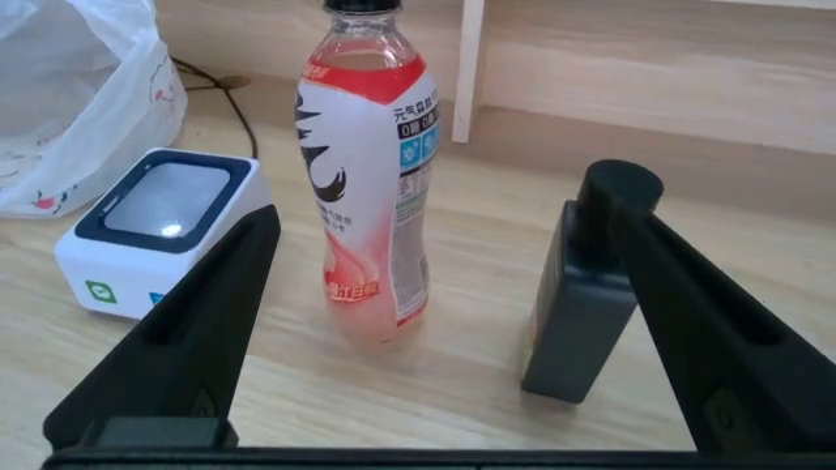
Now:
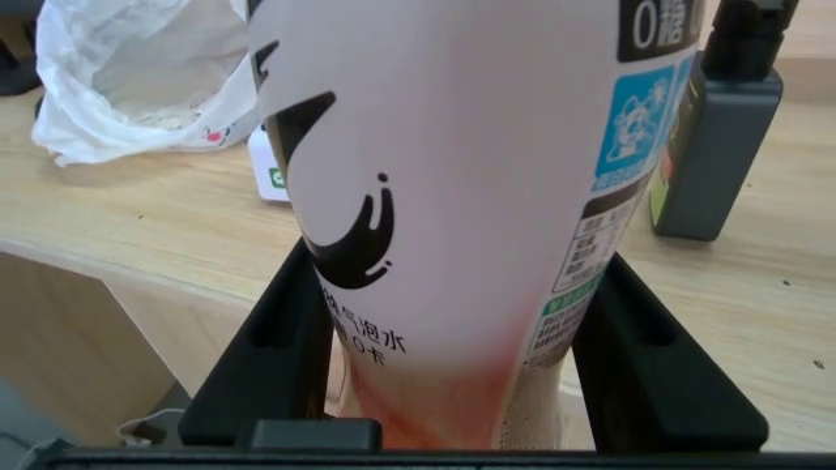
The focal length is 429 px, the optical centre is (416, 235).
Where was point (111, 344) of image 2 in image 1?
out of view
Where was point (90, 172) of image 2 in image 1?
out of view
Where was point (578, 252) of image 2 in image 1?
moved
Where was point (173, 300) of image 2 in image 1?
out of view
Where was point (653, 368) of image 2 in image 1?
on the gripper
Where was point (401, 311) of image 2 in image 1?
out of view
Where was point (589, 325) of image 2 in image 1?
on the gripper
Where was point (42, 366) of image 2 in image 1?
out of view
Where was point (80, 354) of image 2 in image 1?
out of view
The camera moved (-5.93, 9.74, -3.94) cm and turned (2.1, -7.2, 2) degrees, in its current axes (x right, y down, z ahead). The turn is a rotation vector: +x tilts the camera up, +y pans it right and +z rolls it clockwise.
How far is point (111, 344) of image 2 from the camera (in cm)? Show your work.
In image 1: out of view, so can't triangulate
Depth ≈ 116.7 cm
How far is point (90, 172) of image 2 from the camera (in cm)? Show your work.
In image 1: out of view, so can't triangulate
Depth ≈ 47.4 cm
